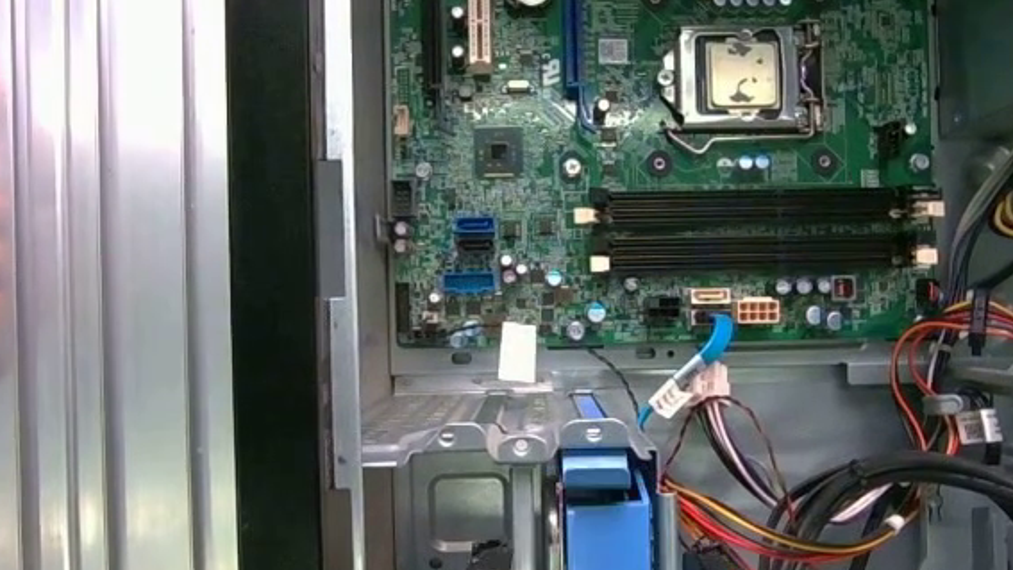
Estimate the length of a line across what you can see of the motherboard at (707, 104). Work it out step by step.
Real size ≈ 24.6 cm
Edge pixels: (390, 108), (932, 102)
Size in the image = √((932 - 390)² + (108 - 102)²) = 542 px
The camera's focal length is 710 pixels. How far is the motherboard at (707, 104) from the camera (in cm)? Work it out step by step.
Distance from the camera = focal length · real size / size in the image = 710 · 24.6 / 542 = 32.2 cm
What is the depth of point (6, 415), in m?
0.328
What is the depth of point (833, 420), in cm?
33.1
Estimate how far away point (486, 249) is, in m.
0.310
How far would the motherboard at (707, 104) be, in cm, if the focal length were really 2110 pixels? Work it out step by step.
Distance from the camera = focal length · real size / size in the image = 2110 · 24.6 / 542 = 95.8 cm
